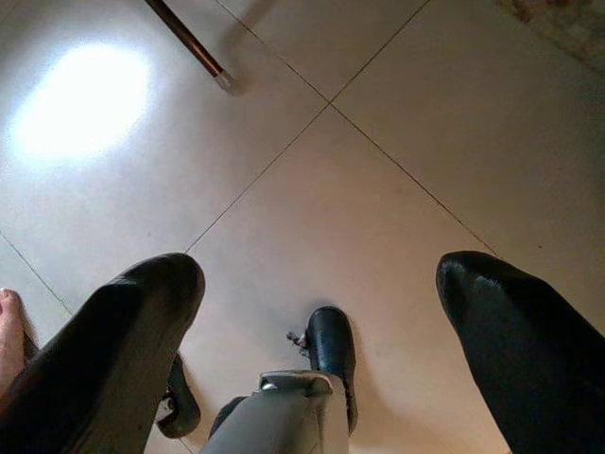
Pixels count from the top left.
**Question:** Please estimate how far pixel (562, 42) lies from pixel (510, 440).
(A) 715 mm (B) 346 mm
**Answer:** (A) 715 mm

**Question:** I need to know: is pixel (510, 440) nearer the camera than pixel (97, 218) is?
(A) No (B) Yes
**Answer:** (B) Yes

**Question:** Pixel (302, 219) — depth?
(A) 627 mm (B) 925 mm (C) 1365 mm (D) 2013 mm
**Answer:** (A) 627 mm

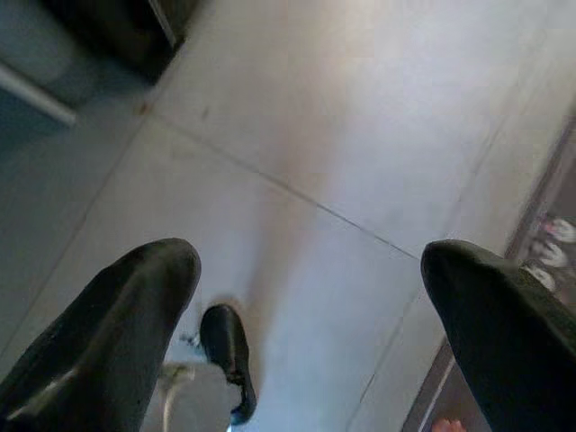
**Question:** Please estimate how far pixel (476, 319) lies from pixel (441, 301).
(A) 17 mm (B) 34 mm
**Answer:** (A) 17 mm

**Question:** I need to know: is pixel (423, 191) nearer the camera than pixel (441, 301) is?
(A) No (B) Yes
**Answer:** (A) No

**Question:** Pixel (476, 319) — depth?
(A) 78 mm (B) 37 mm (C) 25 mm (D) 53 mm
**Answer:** (A) 78 mm

